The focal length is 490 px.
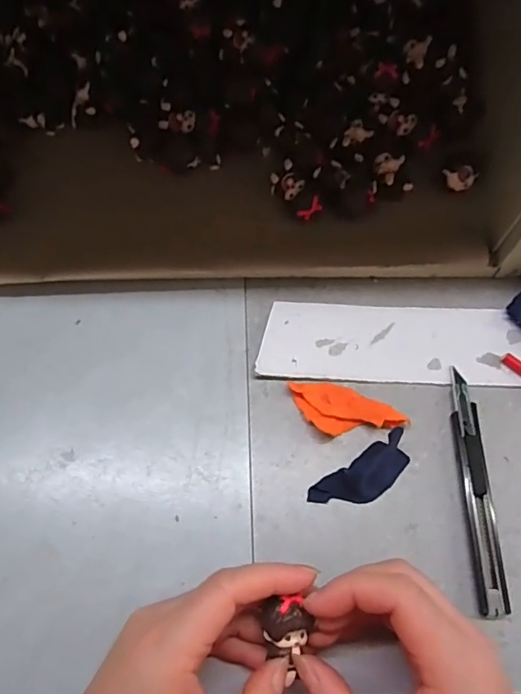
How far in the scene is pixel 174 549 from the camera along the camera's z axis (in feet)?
0.86

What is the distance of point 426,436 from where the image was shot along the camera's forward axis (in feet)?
0.99

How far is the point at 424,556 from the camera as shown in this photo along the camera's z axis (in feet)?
0.89

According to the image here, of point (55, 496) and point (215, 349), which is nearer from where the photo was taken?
point (55, 496)

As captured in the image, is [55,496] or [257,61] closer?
[55,496]

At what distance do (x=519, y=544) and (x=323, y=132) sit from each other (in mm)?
301

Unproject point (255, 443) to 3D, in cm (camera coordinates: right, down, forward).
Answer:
(-0.3, 6.1, 29.4)

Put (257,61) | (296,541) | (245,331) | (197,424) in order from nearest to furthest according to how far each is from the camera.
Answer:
(296,541), (197,424), (245,331), (257,61)

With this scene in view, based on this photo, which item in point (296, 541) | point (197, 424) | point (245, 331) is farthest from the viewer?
point (245, 331)

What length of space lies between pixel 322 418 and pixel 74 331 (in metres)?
0.17

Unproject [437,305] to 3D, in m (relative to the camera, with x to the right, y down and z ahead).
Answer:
(0.118, -0.024, 0.344)

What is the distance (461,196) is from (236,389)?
8.13 inches

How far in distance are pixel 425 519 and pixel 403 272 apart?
16.3 centimetres

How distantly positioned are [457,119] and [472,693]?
1.167ft

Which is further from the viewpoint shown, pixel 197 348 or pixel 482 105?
pixel 482 105

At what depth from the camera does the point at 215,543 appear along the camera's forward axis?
265 mm

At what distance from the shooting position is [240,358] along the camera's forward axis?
0.32 meters

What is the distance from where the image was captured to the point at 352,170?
363mm

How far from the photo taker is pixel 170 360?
1.045 ft

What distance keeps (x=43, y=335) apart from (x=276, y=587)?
0.22m

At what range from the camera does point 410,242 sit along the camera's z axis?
0.36m

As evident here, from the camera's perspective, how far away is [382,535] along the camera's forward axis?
10.75 inches

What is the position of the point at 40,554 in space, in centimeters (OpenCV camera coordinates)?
(-12.6, 11.9, 25.5)
